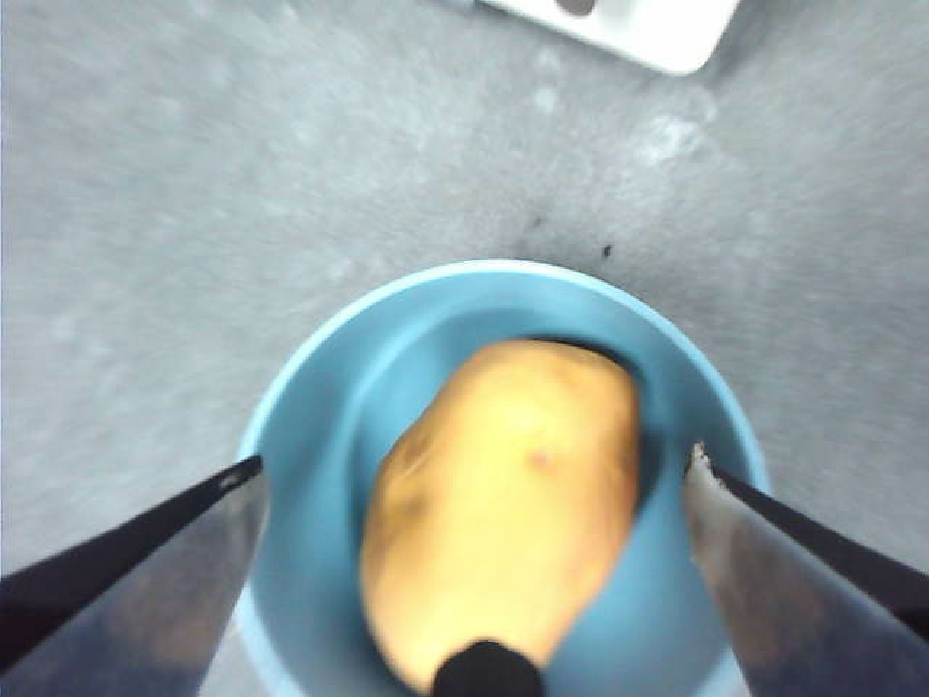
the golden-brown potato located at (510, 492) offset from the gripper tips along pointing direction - 0.9 cm
